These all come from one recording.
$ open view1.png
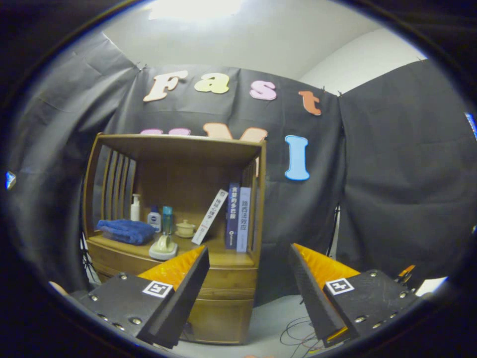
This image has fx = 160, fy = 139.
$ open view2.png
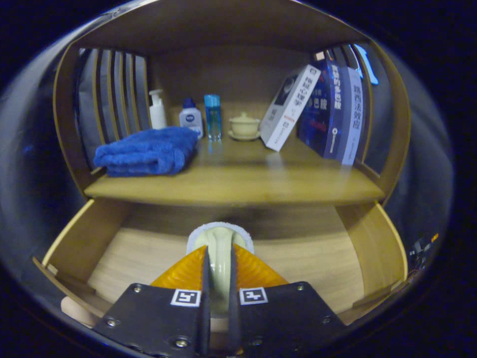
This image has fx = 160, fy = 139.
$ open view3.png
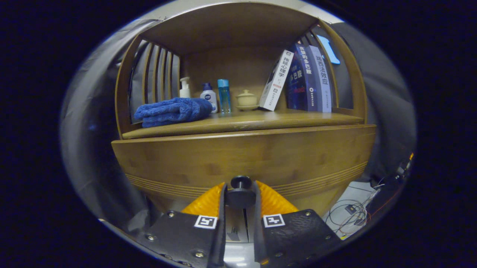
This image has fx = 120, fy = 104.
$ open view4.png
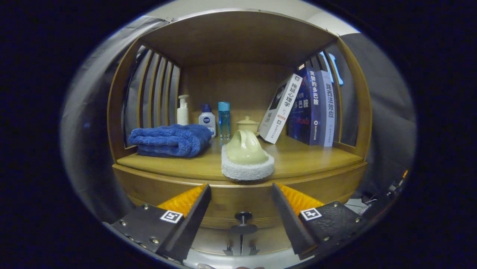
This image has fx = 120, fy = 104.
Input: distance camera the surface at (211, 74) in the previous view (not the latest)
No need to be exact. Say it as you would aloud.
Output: forty-six centimetres
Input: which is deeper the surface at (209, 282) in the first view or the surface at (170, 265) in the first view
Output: the surface at (209, 282) in the first view
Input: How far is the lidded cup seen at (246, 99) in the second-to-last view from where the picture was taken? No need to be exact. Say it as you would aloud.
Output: thirty-nine centimetres
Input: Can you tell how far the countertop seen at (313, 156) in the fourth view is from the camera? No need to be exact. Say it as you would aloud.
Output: twenty-two centimetres
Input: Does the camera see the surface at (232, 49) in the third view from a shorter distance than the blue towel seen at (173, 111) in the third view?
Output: no
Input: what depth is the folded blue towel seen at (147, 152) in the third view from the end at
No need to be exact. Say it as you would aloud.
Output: twenty-two centimetres
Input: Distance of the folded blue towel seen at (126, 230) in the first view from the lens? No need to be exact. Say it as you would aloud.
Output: forty-one centimetres
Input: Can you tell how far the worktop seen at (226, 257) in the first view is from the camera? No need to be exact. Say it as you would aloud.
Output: forty-four centimetres
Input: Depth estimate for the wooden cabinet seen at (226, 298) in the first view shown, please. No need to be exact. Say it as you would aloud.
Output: thirty-five centimetres
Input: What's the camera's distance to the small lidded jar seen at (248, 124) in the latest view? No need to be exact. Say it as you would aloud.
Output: thirty-eight centimetres
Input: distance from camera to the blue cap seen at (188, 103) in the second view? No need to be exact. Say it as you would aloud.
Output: thirty-seven centimetres
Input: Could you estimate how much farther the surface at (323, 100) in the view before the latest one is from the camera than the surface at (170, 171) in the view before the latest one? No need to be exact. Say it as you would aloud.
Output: ten centimetres
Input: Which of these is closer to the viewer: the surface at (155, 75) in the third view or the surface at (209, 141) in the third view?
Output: the surface at (209, 141) in the third view
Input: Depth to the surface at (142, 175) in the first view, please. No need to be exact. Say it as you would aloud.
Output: seventy-one centimetres
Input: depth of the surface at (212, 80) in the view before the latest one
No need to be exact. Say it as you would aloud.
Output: forty-seven centimetres
